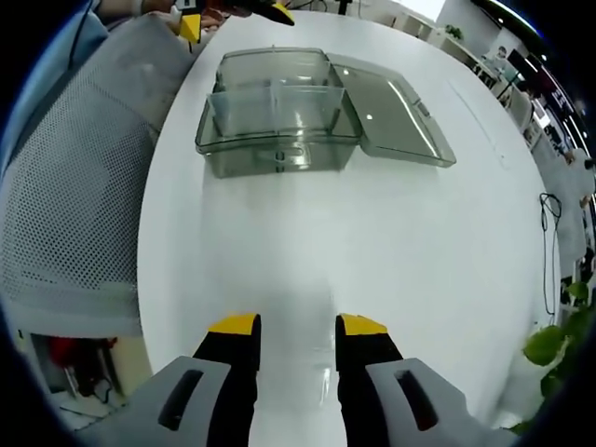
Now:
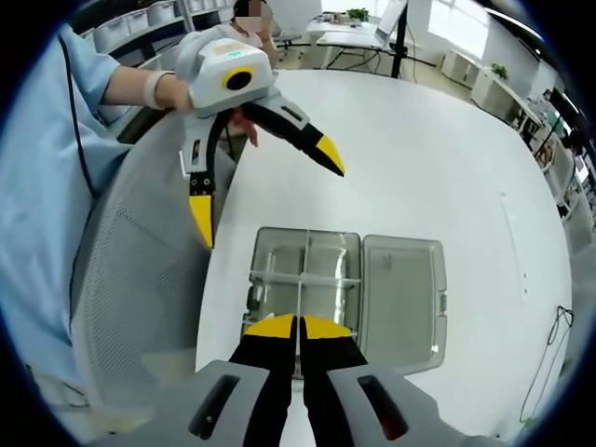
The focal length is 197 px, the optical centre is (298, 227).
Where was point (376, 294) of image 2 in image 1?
[352, 88]
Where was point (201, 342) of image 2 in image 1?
[148, 191]
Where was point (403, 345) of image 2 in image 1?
[403, 133]
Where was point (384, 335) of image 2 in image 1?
[376, 119]
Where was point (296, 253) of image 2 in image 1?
[261, 84]
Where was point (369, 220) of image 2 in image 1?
hidden
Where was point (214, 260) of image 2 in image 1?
[174, 110]
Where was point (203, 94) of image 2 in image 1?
out of view
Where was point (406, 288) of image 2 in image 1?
[380, 91]
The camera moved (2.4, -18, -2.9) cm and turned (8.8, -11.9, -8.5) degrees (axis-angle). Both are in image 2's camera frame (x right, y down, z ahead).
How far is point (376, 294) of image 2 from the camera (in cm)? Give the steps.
Match in image 1: (352, 88)
Lens distortion: too large to triangulate
Depth by eye ≈ 19.4 cm
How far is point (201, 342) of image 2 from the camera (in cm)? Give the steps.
Match in image 1: (148, 191)
Lens distortion: too large to triangulate
Depth by eye ≈ 20.7 cm
